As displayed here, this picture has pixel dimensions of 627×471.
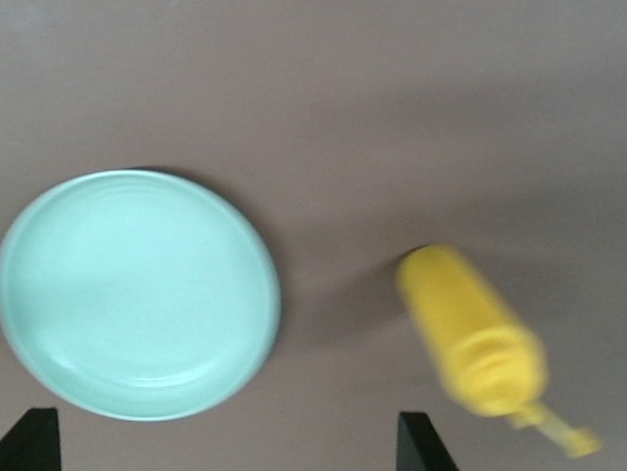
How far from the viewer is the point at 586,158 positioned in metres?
0.420

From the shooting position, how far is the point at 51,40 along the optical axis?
0.370m

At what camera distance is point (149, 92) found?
386mm

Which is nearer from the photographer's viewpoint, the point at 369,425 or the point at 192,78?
the point at 192,78

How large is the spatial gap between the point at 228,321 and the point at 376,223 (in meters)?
0.134

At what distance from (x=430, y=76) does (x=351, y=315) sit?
0.613 feet

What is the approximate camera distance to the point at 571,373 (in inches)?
18.93

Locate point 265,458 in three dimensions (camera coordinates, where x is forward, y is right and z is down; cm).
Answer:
(49.2, -4.2, 18.9)

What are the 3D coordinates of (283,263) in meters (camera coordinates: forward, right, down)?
(0.434, -0.024, 0.021)

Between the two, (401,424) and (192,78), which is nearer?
(401,424)

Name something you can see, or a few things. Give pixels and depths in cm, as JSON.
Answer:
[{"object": "mint green plate", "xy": [138, 293], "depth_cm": 42.8}, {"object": "yellow squeeze bottle", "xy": [470, 335], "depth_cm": 31.4}]

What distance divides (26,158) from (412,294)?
288 millimetres

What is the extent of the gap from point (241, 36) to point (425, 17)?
12.3cm

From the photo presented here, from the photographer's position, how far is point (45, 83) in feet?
1.242

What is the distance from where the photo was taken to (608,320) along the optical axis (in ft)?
1.529

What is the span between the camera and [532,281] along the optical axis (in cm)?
45.0

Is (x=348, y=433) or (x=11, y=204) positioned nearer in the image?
(x=11, y=204)

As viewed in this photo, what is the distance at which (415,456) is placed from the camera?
0.433 feet
